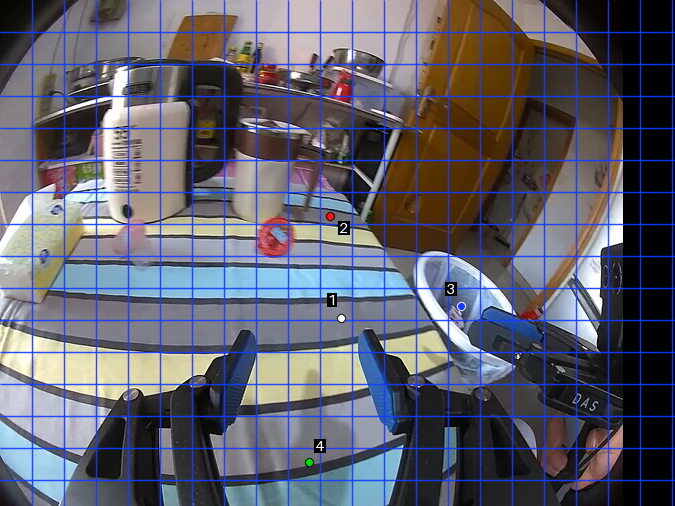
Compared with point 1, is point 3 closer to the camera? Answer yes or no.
no
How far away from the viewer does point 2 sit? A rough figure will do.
The depth is 400 mm.
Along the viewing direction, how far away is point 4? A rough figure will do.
126 mm from the camera.
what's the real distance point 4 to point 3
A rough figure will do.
454 mm
